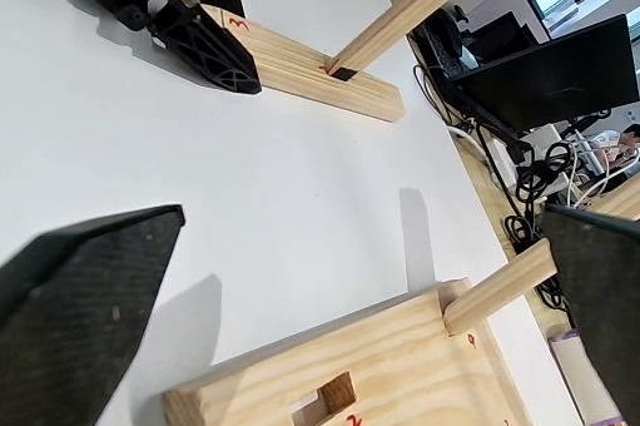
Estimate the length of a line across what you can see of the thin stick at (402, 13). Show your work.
True size ≈ 2.1 cm
Opposite edges: (394, 2), (414, 27)
Size in the image = √((414 − 394)² + (27 − 2)²) = 32 px
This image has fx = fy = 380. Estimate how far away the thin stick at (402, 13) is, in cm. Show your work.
Distance from the camera = focal length × true size / size in the image = 380 × 2.1 / 32 = 24.9 cm
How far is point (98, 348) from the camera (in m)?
0.064
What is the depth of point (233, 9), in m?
0.243
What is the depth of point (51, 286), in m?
0.054
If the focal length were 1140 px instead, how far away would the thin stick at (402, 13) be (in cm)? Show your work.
Distance from the camera = focal length × true size / size in the image = 1140 × 2.1 / 32 = 74.8 cm
